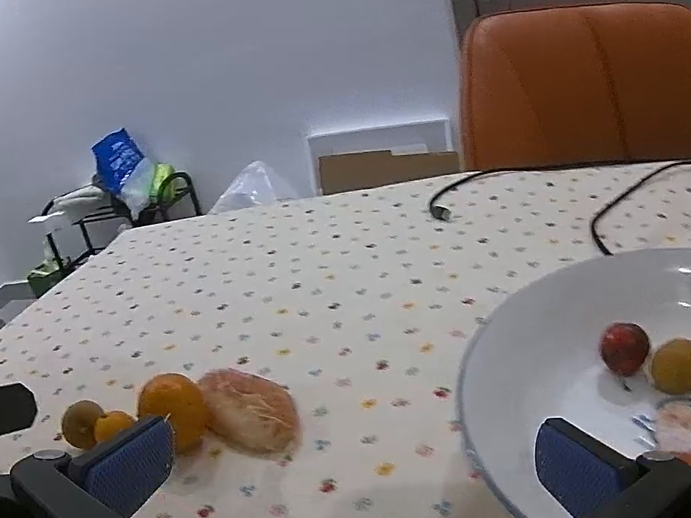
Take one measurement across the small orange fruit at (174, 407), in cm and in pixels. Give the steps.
Real size ≈ 3.8 cm
Opposite edges: (148, 381), (202, 435)
Size in the image = √((202 − 148)² + (435 − 381)²) = 76 px
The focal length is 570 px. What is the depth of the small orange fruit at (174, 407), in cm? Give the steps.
Distance from the camera = focal length × real size ÷ size in the image = 570 × 3.8 ÷ 76 = 28.5 cm
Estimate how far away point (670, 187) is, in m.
0.435
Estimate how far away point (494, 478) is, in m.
0.175
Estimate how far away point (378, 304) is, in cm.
36.9
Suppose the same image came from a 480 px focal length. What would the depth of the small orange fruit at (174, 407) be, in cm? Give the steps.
Distance from the camera = focal length × real size ÷ size in the image = 480 × 3.8 ÷ 76 = 24.0 cm
